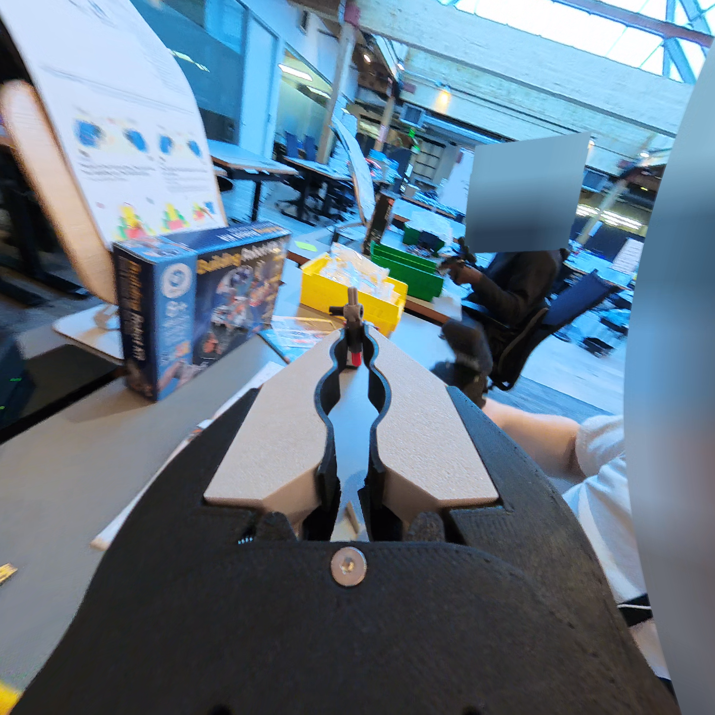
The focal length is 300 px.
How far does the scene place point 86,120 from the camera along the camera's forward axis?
1.144ft

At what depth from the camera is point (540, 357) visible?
306.2 cm

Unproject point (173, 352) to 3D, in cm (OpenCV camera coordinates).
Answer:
(-26.2, -0.7, 42.8)

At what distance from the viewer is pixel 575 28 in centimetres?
459.9

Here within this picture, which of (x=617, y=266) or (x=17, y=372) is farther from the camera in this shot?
(x=617, y=266)

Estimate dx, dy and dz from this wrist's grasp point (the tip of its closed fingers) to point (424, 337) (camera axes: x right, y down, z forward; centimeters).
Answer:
(20.6, -4.7, 76.8)

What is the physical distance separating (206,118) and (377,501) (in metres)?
6.70

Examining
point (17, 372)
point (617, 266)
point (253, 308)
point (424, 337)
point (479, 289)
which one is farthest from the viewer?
point (617, 266)

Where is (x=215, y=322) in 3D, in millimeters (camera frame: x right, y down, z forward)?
(-231, -56, 486)

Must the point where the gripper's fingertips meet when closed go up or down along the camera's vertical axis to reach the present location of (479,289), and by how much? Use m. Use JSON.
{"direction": "up", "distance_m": 0.278}

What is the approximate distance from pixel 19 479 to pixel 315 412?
0.43 m

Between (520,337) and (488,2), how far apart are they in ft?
21.43

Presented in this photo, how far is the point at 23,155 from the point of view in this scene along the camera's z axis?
0.980ft

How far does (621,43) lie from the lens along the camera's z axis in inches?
180.44

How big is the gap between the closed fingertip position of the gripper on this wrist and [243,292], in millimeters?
433

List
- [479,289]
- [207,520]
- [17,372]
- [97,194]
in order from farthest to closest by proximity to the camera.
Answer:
[479,289] → [17,372] → [97,194] → [207,520]

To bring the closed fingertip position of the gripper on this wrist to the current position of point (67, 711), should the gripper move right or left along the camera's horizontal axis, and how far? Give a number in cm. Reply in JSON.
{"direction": "left", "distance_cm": 3.5}

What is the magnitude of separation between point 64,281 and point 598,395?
403.1 cm

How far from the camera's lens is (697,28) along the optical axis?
14.205 feet

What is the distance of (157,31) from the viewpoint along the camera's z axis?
377.7cm

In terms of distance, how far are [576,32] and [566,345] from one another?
16.503ft

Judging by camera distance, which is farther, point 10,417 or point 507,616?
point 10,417

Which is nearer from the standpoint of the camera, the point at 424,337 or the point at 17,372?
the point at 17,372

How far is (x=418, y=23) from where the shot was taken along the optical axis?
477.4 cm

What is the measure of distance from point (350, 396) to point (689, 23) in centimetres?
785.9

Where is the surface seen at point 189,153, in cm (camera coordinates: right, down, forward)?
(-28.8, -34.9, 51.4)

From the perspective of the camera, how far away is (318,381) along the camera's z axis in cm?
9.8
